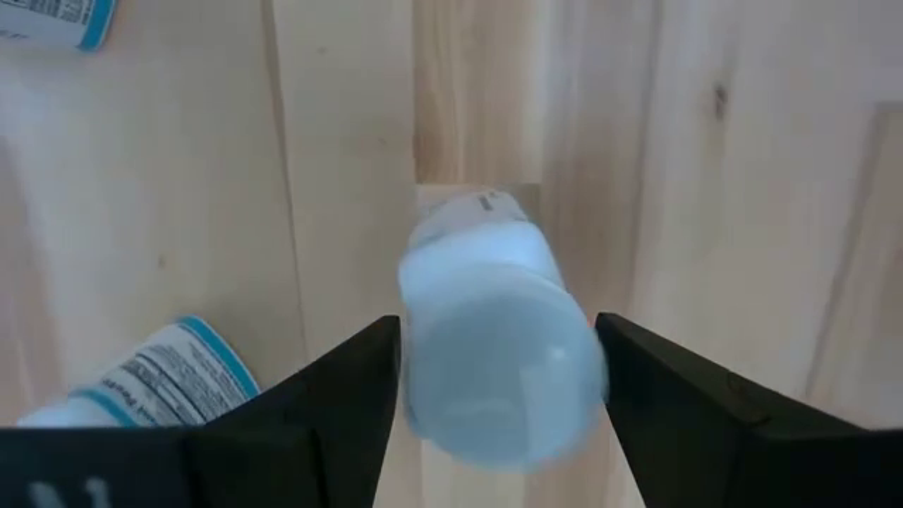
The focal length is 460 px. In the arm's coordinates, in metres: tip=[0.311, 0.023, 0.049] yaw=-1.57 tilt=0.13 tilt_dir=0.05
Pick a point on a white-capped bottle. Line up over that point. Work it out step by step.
White-capped bottle: at (493, 339)
Where the gripper would land: (499, 335)
Gap right in the image ~ -0.004 m
Gap up in the image ~ 0.008 m
Image right, in the arm's axes = (cos(yaw), sin(yaw)) = (cos(-1.57), sin(-1.57)) = (0.001, -1.000)
Image up, in the arm's axes = (-sin(yaw), cos(yaw)) = (1.000, 0.001)
Move = gap right * image right + gap up * image up = -0.004 * (0.001, -1.000) + 0.008 * (1.000, 0.001) = (0.008, 0.004) m
New position = tip + move = (0.311, 0.023) + (0.008, 0.004) = (0.319, 0.027) m
Length of the move = sqrt(0.008**2 + 0.004**2) = 0.009 m
Lined up to begin with (within 0.02 m)? 0.009 < 0.02, so yes
